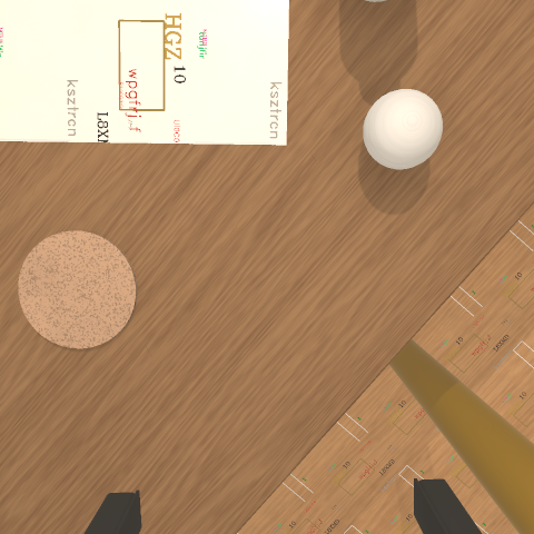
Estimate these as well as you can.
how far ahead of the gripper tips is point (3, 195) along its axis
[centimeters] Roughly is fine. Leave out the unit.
27
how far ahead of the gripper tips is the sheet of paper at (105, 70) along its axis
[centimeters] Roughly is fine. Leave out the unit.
27
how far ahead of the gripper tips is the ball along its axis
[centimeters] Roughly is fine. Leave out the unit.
20
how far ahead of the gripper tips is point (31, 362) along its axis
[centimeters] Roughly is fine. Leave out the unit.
27
